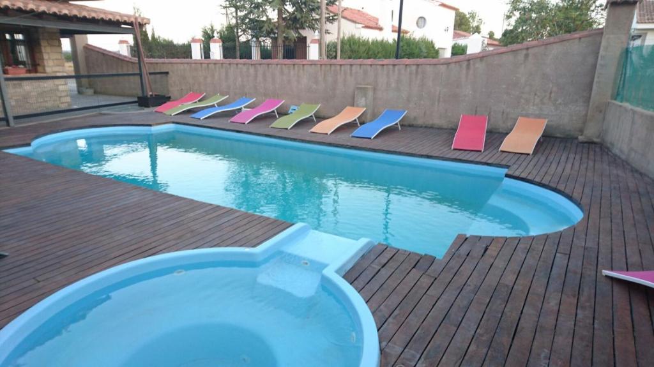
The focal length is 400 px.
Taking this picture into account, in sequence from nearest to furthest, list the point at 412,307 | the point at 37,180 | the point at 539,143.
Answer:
the point at 412,307 < the point at 37,180 < the point at 539,143

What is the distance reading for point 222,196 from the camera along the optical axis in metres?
6.06

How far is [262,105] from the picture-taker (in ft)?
36.7

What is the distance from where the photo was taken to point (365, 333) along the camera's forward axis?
254 centimetres

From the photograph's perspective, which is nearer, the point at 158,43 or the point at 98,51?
the point at 98,51

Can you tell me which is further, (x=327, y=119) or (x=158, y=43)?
(x=158, y=43)

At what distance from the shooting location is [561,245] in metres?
3.71

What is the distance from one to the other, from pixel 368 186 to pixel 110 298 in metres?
4.25

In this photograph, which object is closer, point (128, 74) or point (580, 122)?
point (580, 122)

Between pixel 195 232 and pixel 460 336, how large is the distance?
2.68 m

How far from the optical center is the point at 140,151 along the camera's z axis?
28.3 feet

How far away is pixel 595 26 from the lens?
1962 cm

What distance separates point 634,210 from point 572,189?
2.82ft

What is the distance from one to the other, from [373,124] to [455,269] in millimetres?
6235

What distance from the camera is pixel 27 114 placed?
965 cm

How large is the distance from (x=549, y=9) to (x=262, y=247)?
2339 cm

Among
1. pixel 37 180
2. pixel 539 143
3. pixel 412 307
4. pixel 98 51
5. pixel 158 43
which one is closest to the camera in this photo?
pixel 412 307

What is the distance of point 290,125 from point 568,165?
19.3ft

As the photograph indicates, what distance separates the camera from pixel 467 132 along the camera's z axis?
8094mm

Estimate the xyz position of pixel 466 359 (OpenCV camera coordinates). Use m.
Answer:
(0.81, 1.01, 2.32)

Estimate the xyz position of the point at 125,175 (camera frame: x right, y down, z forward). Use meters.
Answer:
(-3.50, -0.13, 6.97)

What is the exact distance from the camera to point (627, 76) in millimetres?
6828

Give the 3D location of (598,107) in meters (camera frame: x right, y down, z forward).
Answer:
(5.13, -1.44, 7.60)
